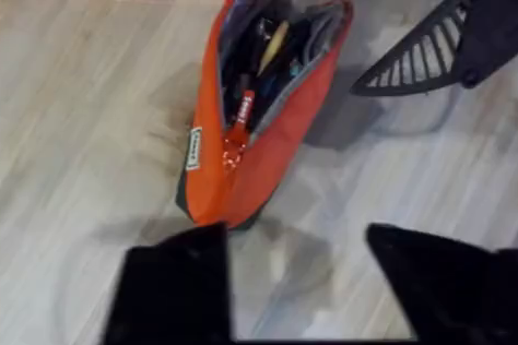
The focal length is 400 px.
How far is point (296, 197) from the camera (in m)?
0.388
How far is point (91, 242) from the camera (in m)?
0.376
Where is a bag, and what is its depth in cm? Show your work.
Location: (257, 120)
Edge pixels: (199, 90), (311, 123)
Span in pixels = √((311 − 199)² + (123 − 90)²) = 117 px
Actual span ≈ 9.7 cm
Depth = focal length × actual span / span in pixels = 400 × 9.7 / 117 = 33.2 cm
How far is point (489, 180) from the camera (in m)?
0.397
